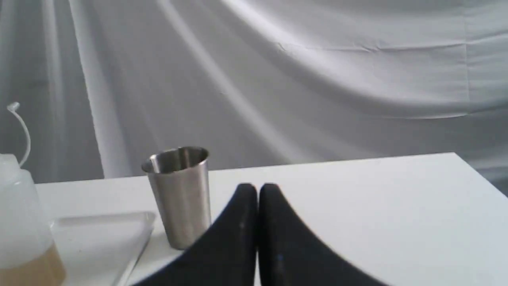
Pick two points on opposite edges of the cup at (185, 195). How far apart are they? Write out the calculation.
True span ≈ 7.1 cm
Edge pixels: (157, 206), (208, 187)
Apparent span = √((208 − 157)² + (206 − 187)²) = 54 px
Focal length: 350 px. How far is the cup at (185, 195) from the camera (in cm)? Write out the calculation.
Depth = focal length × true span ÷ apparent span = 350 × 7.1 ÷ 54 = 46.0 cm
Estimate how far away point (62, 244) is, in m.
0.526
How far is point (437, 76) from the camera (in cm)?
108.5
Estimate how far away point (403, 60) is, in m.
1.079
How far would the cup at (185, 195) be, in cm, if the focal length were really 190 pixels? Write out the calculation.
Depth = focal length × true span ÷ apparent span = 190 × 7.1 ÷ 54 = 25.0 cm
